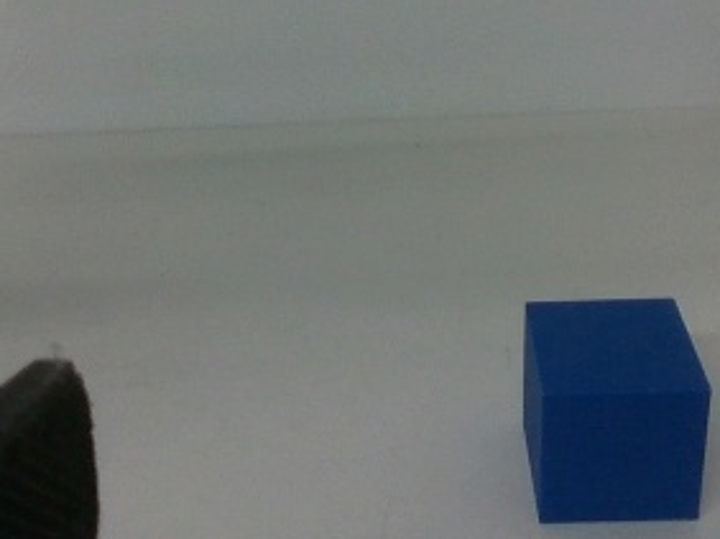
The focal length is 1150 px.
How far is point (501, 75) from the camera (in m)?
0.652
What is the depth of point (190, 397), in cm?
43.2
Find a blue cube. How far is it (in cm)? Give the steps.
Location: (614, 409)
Edges: (617, 300), (617, 519)
Apparent size = 519 - 300 = 219 px
Physical size ≈ 6.8 cm
Distance from the camera = focal length * physical size / apparent size = 1150 * 6.8 / 219 = 35.7 cm
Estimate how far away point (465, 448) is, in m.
0.400
